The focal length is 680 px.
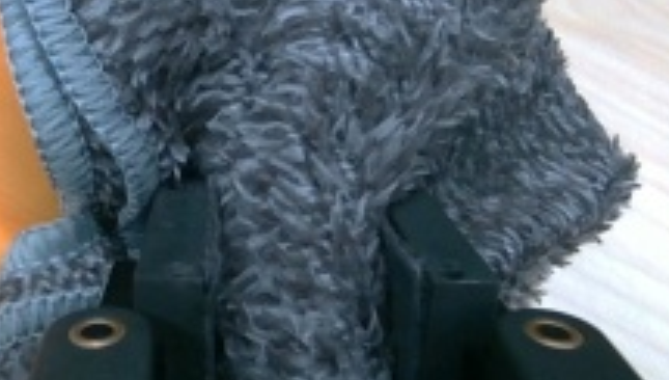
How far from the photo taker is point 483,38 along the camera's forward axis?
111 millimetres

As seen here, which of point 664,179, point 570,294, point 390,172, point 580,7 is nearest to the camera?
point 390,172

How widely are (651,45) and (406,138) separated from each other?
0.19m

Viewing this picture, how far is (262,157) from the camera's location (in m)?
0.09

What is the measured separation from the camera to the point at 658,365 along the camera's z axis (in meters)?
0.21

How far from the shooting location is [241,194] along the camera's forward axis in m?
0.09

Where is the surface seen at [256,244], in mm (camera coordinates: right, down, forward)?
(-10, 7, 85)

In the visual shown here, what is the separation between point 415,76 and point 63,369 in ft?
0.20

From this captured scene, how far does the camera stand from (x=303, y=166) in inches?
3.44

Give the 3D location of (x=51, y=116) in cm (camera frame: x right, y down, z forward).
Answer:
(-3.8, -1.0, 8.7)

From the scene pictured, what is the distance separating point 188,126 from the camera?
92 mm

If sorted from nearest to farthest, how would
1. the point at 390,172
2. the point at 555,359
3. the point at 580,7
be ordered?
the point at 555,359 < the point at 390,172 < the point at 580,7

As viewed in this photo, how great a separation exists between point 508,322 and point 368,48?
0.04 meters

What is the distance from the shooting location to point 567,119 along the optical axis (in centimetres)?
13.1

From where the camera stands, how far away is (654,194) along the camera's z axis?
230 mm

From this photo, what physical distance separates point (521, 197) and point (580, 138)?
0.02 metres

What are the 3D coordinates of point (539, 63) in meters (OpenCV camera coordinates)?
(0.036, -0.022, 0.126)

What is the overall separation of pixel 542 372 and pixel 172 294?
0.123 ft

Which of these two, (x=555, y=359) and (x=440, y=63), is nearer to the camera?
(x=555, y=359)

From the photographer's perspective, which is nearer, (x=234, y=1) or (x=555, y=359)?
(x=555, y=359)

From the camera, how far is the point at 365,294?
0.09 meters

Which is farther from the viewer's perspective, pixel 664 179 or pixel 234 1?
pixel 664 179
